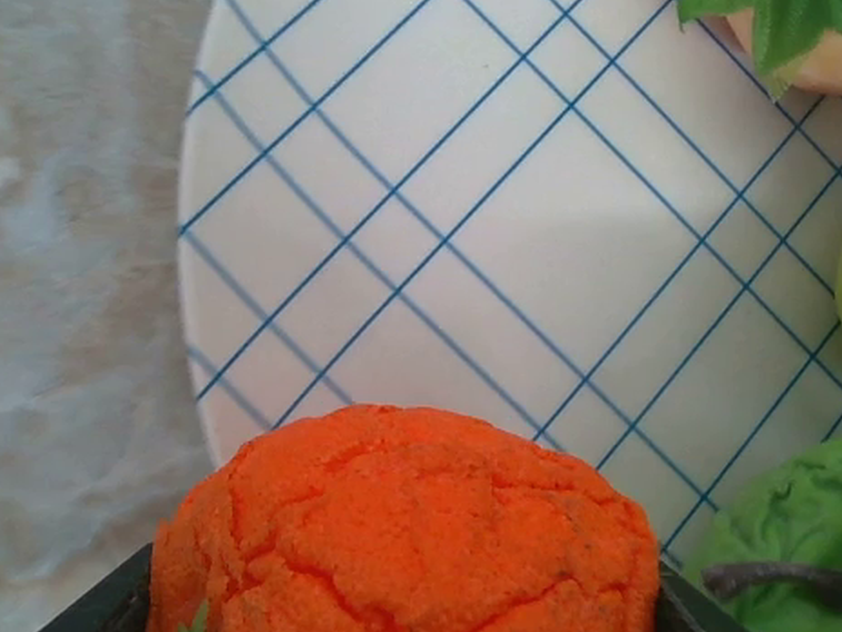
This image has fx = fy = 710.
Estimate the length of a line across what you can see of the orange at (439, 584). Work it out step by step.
Actual size ≈ 5.6 cm
Endpoints: (153, 584), (657, 584)
Size in the image = 657 - 153 = 504 px
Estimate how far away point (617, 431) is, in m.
0.129
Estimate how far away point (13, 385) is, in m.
0.117
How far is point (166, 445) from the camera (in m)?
0.120
